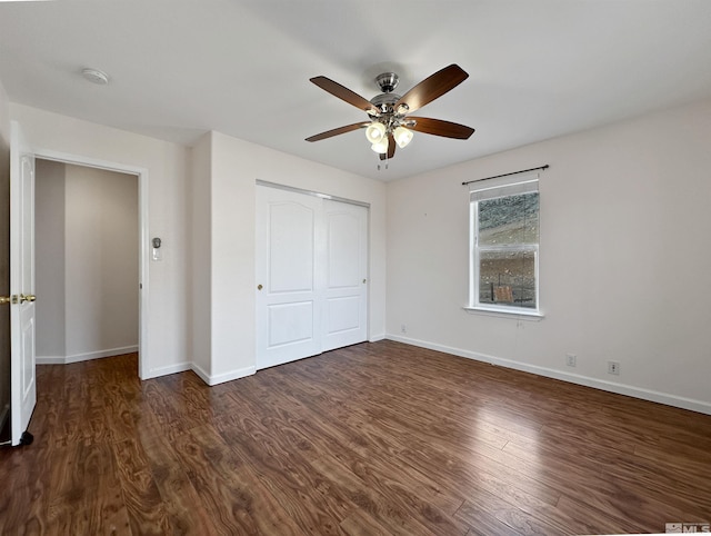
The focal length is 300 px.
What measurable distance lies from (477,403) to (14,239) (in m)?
3.60

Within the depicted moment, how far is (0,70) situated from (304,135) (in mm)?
2127

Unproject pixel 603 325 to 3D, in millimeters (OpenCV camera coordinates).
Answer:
(2396, 552, 2848)

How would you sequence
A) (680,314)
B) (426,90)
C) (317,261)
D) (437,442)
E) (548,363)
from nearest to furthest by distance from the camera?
(426,90), (437,442), (680,314), (548,363), (317,261)

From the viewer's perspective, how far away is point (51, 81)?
2.10 meters

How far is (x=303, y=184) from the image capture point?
3.69 metres

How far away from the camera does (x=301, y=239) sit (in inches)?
148

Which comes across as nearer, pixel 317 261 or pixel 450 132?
pixel 450 132

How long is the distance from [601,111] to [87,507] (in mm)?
4398

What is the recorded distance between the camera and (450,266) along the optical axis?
397 centimetres

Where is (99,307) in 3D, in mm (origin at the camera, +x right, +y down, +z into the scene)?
(-3276, 504, 3775)

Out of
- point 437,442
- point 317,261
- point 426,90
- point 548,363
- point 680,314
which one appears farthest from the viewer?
point 317,261

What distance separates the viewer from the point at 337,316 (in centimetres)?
422

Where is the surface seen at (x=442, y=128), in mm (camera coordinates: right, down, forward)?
(631, -1009, 2137)

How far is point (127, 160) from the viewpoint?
2.94 metres

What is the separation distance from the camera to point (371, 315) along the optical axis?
4645mm

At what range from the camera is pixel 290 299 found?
368 centimetres

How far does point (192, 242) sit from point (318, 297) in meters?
1.63

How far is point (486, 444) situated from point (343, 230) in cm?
305

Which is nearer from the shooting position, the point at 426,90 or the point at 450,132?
the point at 426,90

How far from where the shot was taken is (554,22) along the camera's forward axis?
1.59 meters

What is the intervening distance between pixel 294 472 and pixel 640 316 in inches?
124

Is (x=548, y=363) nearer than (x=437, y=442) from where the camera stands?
No
